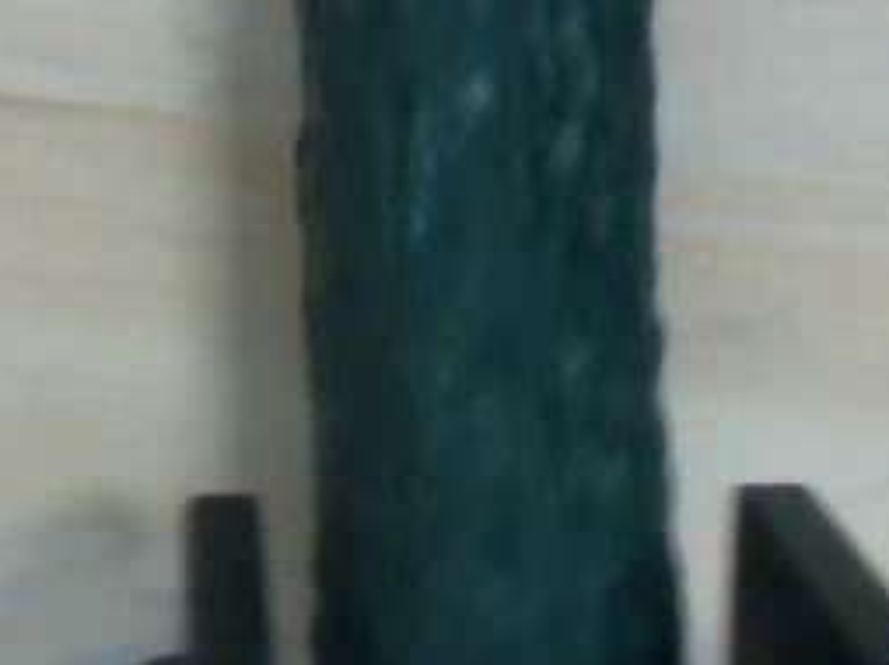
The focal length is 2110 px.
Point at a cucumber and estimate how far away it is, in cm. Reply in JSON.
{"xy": [484, 159], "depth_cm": 19.4}
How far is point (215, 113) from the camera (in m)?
0.232
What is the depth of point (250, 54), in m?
0.233
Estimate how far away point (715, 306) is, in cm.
23.1
